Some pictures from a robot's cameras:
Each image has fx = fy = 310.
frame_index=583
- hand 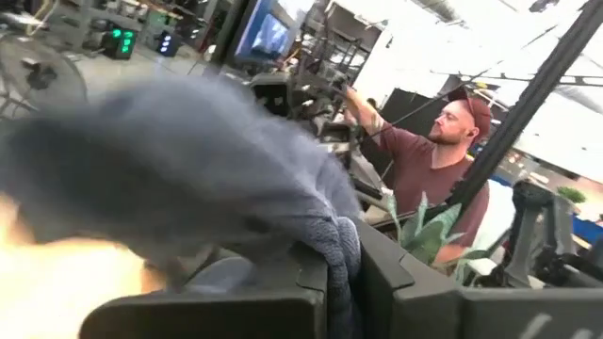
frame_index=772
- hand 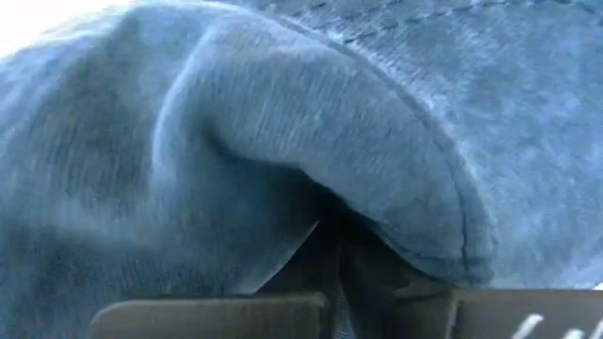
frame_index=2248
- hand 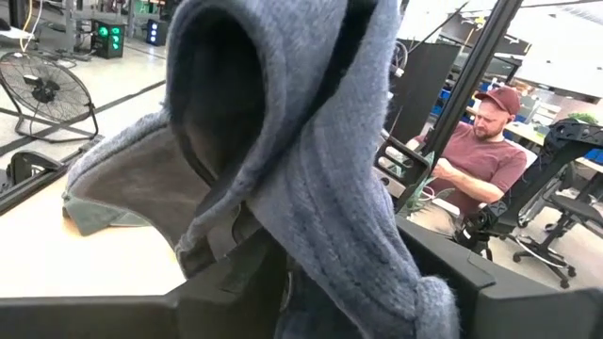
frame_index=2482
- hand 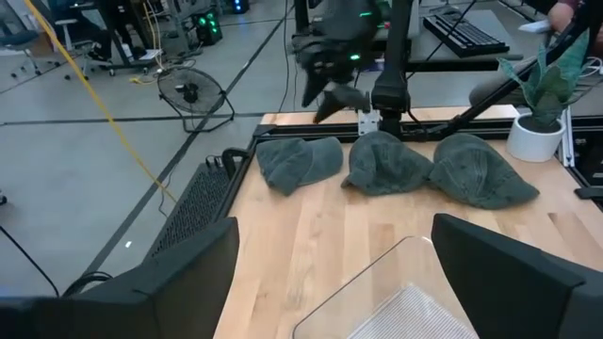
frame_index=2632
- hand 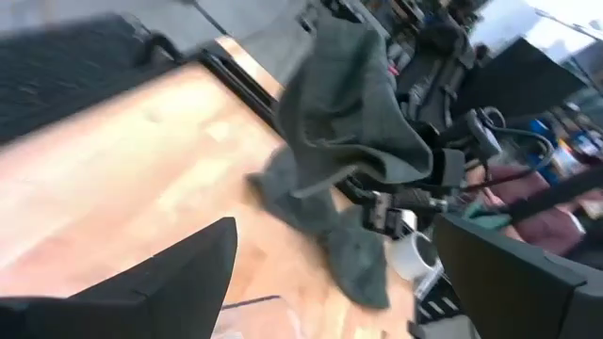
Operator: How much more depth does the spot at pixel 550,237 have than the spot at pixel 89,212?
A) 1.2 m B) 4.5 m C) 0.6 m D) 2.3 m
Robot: A) 1.2 m
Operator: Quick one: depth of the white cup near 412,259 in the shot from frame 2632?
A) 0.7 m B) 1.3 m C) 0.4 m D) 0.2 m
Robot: A) 0.7 m
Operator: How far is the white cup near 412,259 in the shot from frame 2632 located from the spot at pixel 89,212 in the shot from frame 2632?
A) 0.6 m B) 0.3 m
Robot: A) 0.6 m
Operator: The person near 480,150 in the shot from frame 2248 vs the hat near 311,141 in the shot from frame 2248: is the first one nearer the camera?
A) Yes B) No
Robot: B) No
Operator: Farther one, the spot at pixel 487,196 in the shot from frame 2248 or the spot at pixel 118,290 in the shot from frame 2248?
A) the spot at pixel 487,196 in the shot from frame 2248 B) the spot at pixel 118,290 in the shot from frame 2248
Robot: A) the spot at pixel 487,196 in the shot from frame 2248
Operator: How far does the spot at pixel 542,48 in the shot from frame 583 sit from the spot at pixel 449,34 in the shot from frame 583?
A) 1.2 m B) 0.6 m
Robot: A) 1.2 m
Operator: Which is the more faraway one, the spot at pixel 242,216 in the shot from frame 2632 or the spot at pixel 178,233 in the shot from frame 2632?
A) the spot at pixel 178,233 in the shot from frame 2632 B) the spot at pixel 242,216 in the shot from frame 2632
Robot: B) the spot at pixel 242,216 in the shot from frame 2632
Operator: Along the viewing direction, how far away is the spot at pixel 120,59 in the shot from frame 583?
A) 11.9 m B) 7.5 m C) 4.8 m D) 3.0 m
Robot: C) 4.8 m
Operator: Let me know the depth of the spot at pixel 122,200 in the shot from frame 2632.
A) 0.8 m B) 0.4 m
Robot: B) 0.4 m
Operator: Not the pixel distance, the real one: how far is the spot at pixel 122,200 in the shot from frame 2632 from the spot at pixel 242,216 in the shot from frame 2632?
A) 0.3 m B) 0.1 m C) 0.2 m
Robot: C) 0.2 m
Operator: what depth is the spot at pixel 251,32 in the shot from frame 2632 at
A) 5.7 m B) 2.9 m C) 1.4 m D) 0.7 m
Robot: B) 2.9 m
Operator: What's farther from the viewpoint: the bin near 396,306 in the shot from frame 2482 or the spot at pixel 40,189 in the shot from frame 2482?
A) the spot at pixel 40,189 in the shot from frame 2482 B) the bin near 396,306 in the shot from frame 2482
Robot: A) the spot at pixel 40,189 in the shot from frame 2482
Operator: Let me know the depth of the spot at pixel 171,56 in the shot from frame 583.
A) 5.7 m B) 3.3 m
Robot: A) 5.7 m
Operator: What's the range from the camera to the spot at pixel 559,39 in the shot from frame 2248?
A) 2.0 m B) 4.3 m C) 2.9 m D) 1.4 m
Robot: B) 4.3 m
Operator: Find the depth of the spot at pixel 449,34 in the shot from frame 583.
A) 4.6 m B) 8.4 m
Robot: A) 4.6 m
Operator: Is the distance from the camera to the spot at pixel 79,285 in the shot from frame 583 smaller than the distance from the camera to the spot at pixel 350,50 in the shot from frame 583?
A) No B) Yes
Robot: B) Yes
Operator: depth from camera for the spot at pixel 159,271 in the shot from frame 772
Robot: 0.1 m
